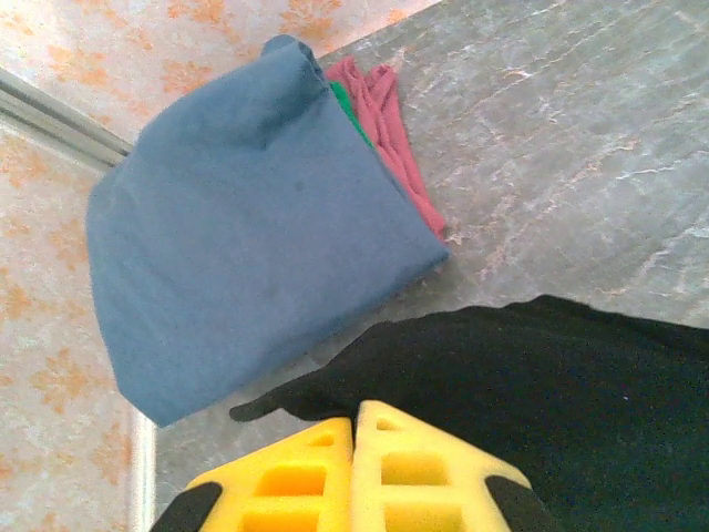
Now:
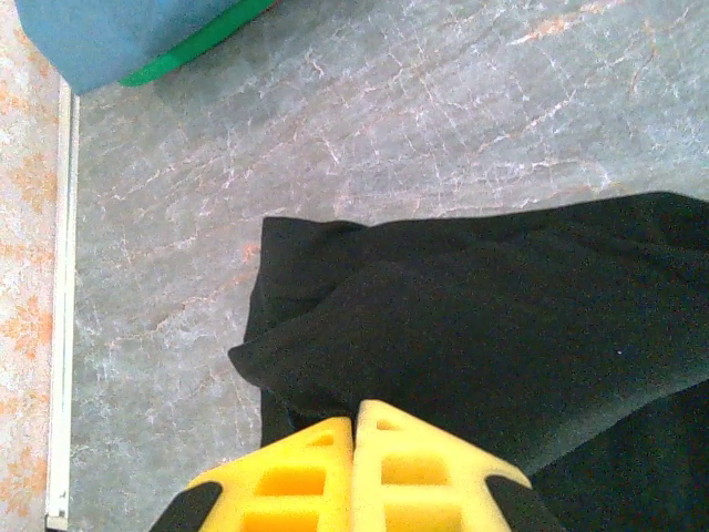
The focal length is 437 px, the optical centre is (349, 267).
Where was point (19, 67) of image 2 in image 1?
[100, 346]
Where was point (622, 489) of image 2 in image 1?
out of view
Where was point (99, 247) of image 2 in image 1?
out of view
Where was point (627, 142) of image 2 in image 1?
out of view
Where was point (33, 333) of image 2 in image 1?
out of view
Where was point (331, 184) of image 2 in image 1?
hidden
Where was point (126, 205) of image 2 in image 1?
hidden
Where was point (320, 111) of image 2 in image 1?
hidden
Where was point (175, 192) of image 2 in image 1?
hidden
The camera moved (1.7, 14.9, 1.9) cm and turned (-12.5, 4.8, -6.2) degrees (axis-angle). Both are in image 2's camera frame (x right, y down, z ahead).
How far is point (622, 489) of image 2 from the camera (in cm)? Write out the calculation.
Match in image 1: out of view, so can't triangulate
Depth by eye ~ 20.9 cm
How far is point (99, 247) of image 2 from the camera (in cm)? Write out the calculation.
Match in image 1: out of view, so can't triangulate
Depth by eye ~ 35.9 cm
